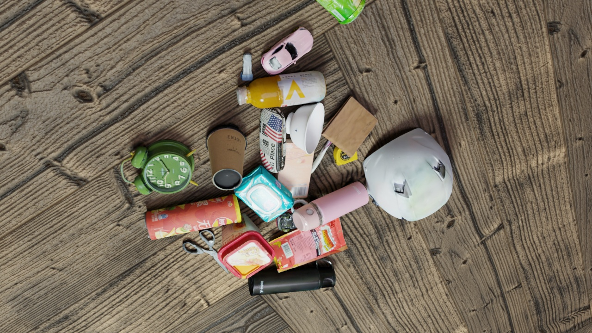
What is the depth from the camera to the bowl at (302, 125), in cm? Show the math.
Opposite edges: (307, 104), (307, 154)
True size across the line of sight ~ 11.2 cm
Apparent size = 154 - 104 = 50 px
Focal length ~ 420 px
Depth = focal length * true size / apparent size = 420 * 11.2 / 50 = 94.1 cm
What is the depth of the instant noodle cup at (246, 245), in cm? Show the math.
Opposite edges: (224, 225), (257, 272)
True size across the line of sight ~ 14.1 cm
Apparent size = sqrt((257 - 224)**2 + (272 - 225)**2) = 57 px
Depth = focal length * true size / apparent size = 420 * 14.1 / 57 = 103.9 cm
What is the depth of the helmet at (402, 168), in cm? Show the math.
Opposite edges: (373, 201), (446, 154)
True size across the line of sight ~ 22.3 cm
Apparent size = sqrt((446 - 373)**2 + (201 - 154)**2) = 87 px
Depth = focal length * true size / apparent size = 420 * 22.3 / 87 = 107.7 cm
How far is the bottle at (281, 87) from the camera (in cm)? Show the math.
Opposite edges: (236, 96), (325, 85)
True size across the line of sight ~ 19.2 cm
Apparent size = sqrt((325 - 236)**2 + (96 - 85)**2) = 90 px
Depth = focal length * true size / apparent size = 420 * 19.2 / 90 = 89.6 cm
